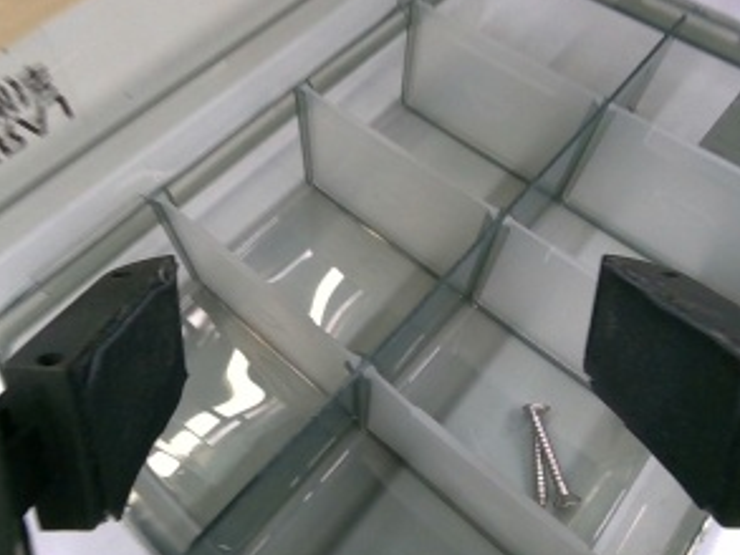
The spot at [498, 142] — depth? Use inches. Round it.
7 inches
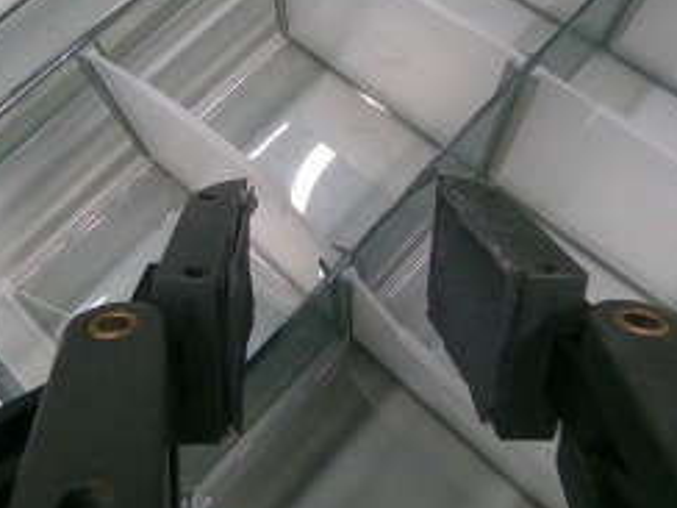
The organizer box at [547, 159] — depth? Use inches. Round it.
5 inches
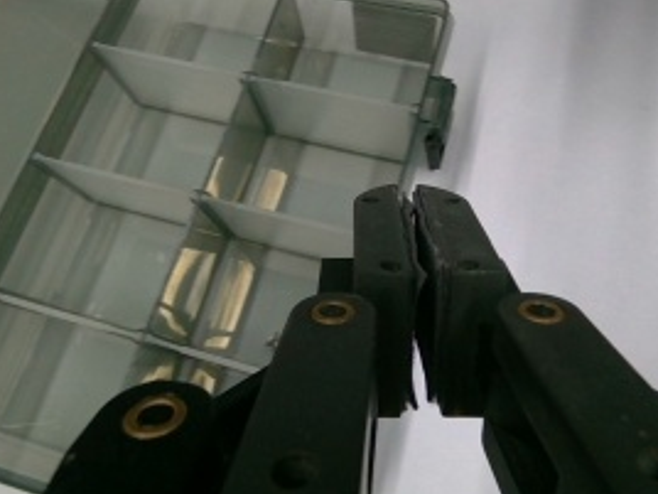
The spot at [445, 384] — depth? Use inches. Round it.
3 inches
